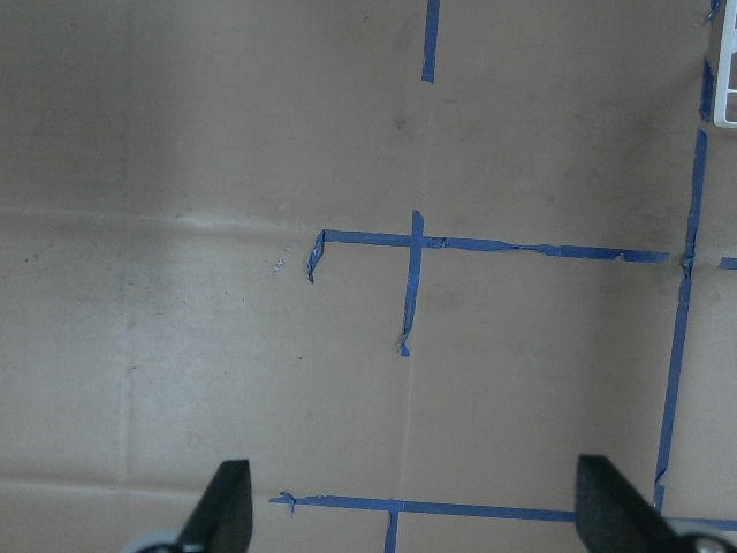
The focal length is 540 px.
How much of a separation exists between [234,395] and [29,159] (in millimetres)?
270

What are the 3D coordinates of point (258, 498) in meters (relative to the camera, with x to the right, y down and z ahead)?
(-0.103, 0.203, 0.490)

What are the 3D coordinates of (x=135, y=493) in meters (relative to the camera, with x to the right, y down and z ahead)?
(-0.216, 0.199, 0.489)

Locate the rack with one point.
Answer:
(726, 69)

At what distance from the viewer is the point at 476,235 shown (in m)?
0.467

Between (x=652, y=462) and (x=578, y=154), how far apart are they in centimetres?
28.6

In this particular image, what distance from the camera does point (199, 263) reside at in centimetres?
46.8

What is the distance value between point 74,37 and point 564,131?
42.3 centimetres

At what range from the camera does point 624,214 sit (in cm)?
46.5

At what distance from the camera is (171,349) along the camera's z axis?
476mm

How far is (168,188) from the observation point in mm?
462

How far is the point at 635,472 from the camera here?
0.488m

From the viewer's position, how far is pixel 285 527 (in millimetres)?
493

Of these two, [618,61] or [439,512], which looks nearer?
[618,61]

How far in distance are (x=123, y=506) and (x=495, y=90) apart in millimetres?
498

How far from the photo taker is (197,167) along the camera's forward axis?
0.460 m
